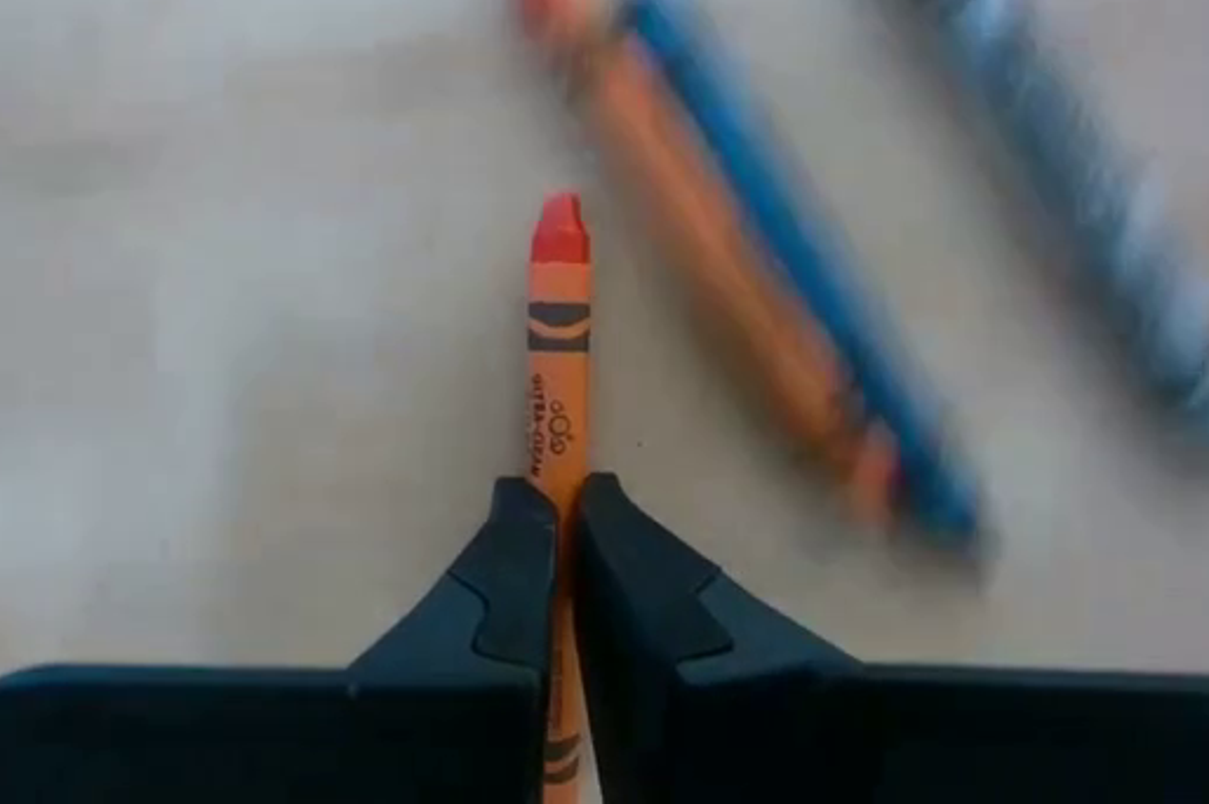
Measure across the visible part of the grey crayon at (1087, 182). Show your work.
Actual size ≈ 1.2 cm
Opposite edges: (1048, 209), (1128, 155)
Size in the image = √((1128 - 1048)² + (209 - 155)²) = 97 px
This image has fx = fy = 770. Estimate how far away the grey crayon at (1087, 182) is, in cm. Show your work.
Distance = focal length × actual size / size in the image = 770 × 1.2 / 97 = 9.5 cm
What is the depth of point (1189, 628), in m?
0.10
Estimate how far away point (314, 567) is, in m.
0.11
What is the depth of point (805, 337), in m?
0.10
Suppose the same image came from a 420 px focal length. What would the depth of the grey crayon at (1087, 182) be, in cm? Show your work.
Distance = focal length × actual size / size in the image = 420 × 1.2 / 97 = 5.2 cm
